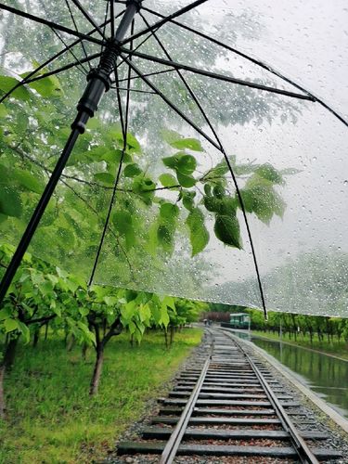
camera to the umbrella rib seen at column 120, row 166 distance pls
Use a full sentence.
Relative to the camera, the umbrella rib seen at column 120, row 166 sits at a depth of 103.6 cm.

